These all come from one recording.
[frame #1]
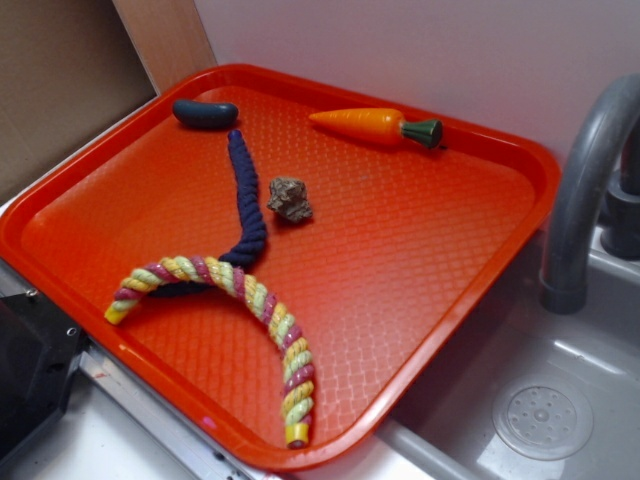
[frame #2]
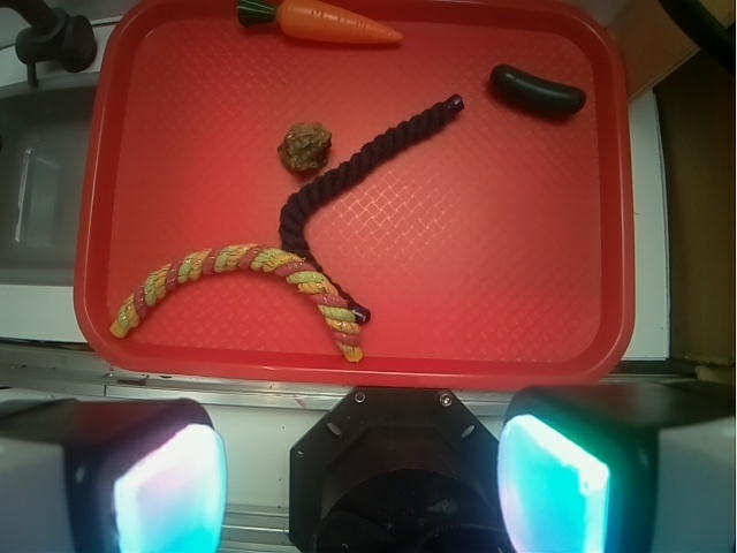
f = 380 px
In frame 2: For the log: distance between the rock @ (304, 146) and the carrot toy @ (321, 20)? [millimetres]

107

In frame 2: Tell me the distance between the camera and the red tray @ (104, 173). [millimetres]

290

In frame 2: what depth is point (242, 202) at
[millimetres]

290

